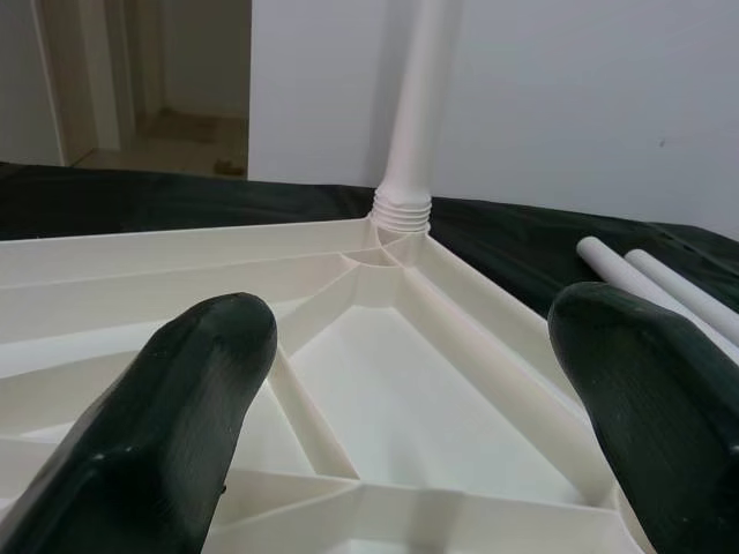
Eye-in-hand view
**Question:** Which lies at the greater depth: pixel (x=323, y=150) or pixel (x=637, y=508)?
**Answer:** pixel (x=323, y=150)

**Question:** Depth-wise, which is further back, pixel (x=538, y=210) or pixel (x=416, y=537)?
**Answer:** pixel (x=538, y=210)

**Question:** Tell me the distance from the camera to pixel (x=625, y=324). In cm, please. Roughly is fine.
**Answer:** 8 cm

**Question:** Camera-to-pixel (x=567, y=371) range? In cm, please. Roughly is fine.
**Answer:** 10 cm

**Question:** In this image, is pixel (x=559, y=492) over 12 cm away from the camera? Reply YES or NO.
**Answer:** YES

